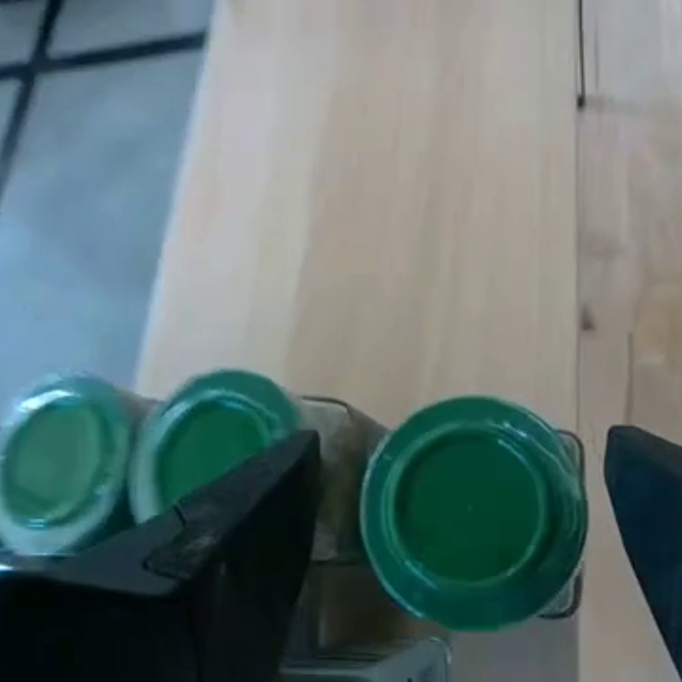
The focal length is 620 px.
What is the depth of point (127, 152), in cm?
161.0
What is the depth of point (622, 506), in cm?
10.1
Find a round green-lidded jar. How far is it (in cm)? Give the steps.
Position in the image: (472, 506)
Opposite edges: (474, 396), (474, 629)
Span in pixels = 629 - 396 = 233 px
Actual span: about 4.2 cm
Depth = focal length * actual span / span in pixels = 620 * 4.2 / 233 = 11.2 cm
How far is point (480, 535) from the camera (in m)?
0.111
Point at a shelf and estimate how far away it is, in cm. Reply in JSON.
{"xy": [391, 209], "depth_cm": 26.6}
